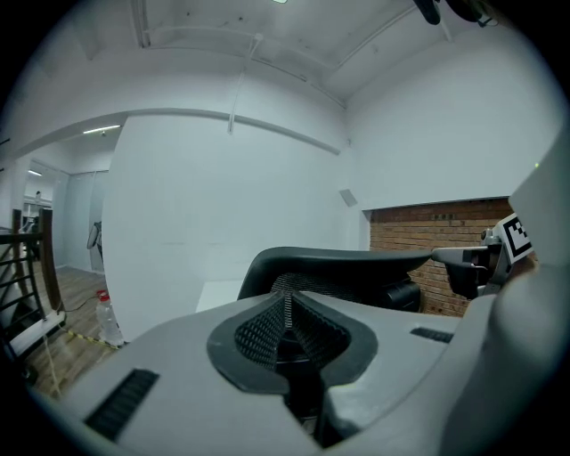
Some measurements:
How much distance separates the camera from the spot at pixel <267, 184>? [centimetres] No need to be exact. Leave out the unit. 113
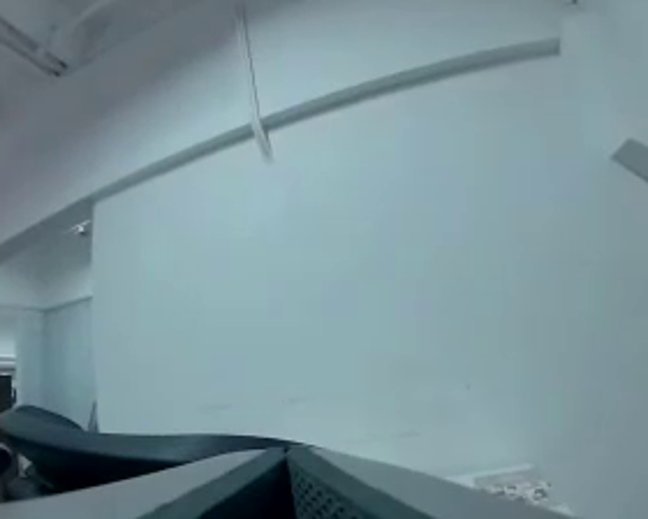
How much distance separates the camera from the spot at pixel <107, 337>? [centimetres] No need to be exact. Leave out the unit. 144
